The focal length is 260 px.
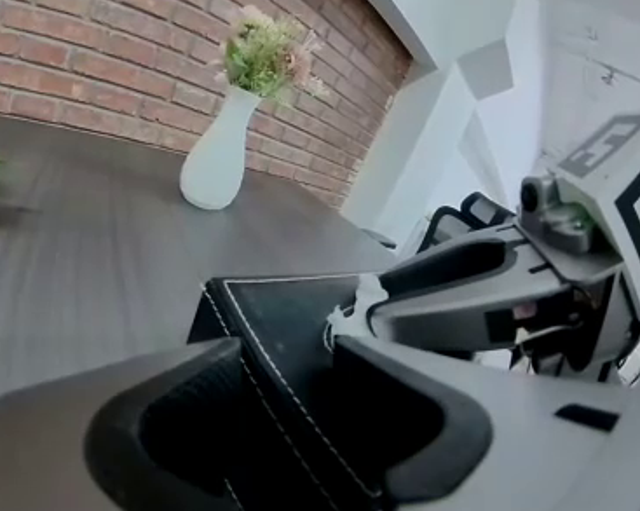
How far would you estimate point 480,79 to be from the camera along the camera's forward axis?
94.3 cm

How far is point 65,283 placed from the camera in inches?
6.43

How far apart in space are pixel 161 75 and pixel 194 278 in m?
0.524

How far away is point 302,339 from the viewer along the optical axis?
0.414ft

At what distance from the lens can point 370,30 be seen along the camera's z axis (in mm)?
722

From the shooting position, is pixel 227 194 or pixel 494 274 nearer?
pixel 494 274

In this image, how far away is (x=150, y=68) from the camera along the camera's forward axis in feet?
1.396

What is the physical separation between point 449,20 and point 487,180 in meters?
2.275

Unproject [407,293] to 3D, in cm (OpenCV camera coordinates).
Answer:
(5.0, 2.3, 15.2)

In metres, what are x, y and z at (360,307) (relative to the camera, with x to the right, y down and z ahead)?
(0.025, 0.033, 0.166)

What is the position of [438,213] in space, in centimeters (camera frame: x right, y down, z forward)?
(56.4, -18.6, 120.1)

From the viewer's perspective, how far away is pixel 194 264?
281 millimetres

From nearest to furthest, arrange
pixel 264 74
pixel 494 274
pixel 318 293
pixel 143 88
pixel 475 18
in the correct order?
pixel 494 274 < pixel 318 293 < pixel 264 74 < pixel 143 88 < pixel 475 18

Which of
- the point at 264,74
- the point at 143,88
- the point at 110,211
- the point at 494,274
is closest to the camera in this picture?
the point at 494,274

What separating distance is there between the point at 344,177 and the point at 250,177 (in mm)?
505

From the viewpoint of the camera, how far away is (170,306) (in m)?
0.216

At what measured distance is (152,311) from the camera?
0.657 ft

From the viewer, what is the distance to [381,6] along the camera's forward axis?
60.5cm

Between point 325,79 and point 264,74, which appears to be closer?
point 264,74

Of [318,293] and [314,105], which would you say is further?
[314,105]

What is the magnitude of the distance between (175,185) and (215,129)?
0.455 ft

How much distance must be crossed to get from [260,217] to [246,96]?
22.4 centimetres

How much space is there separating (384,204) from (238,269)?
0.868 metres
